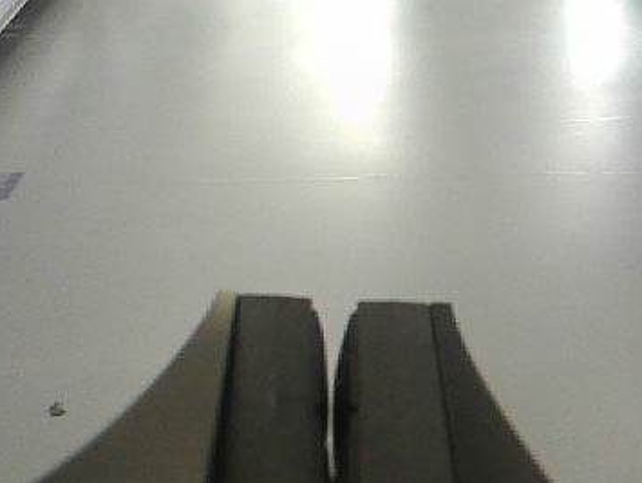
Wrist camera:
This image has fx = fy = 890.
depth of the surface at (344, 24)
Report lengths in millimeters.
2998 mm
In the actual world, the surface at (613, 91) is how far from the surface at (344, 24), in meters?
0.966 m
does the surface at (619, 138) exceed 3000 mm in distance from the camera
no
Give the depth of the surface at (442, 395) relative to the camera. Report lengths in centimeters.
10.0 cm
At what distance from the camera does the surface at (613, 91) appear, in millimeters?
2443 mm
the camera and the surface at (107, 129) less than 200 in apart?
yes
